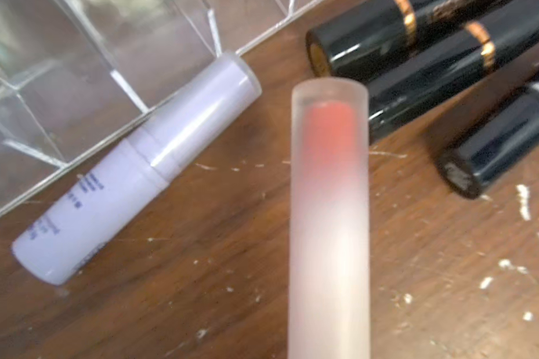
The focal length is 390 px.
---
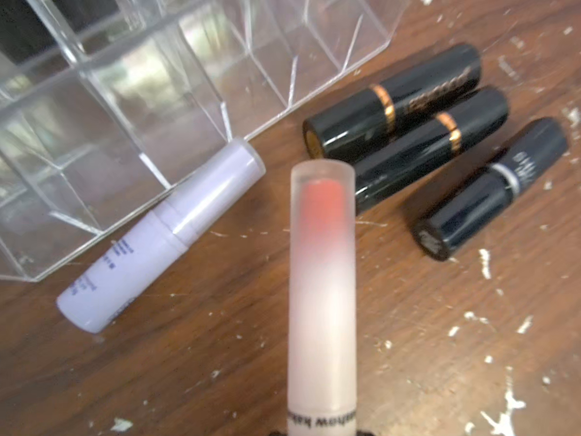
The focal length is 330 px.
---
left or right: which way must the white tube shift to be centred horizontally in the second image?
Right
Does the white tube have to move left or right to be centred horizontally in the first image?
Right
